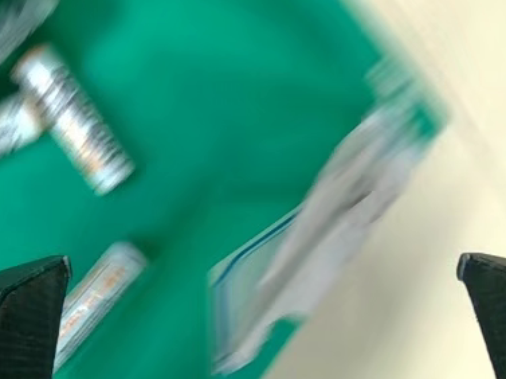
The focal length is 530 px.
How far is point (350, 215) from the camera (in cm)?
14.2
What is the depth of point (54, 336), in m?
0.093
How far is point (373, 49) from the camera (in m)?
0.139
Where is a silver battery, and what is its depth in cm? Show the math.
Location: (42, 74)
Opposite edges: (27, 54), (117, 185)
Apparent span = √((117 - 27)² + (185 - 54)²) = 159 px
True span ≈ 5.4 cm
Depth = focal length × true span / apparent span = 530 × 5.4 / 159 = 18.0 cm
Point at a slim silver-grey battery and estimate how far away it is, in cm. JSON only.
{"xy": [3, 27], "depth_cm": 16.9}
